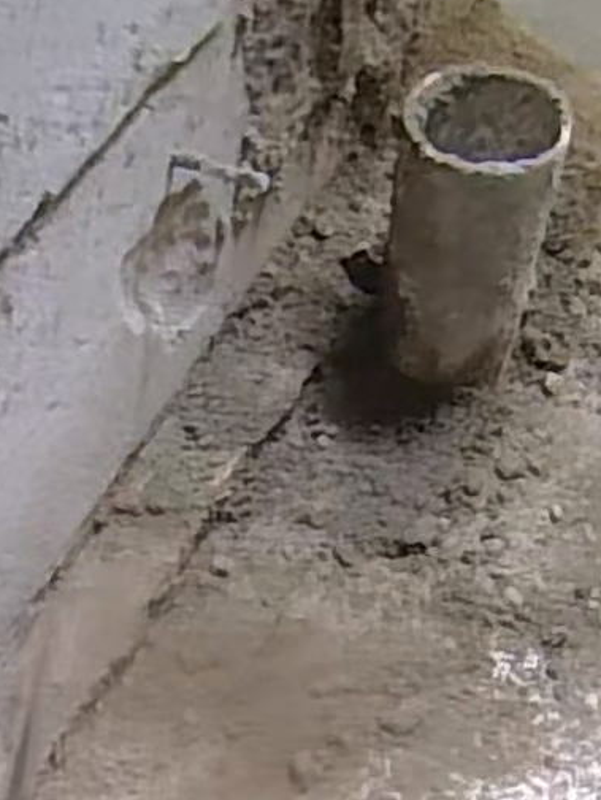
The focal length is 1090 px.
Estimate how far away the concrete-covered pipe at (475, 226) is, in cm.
64.9
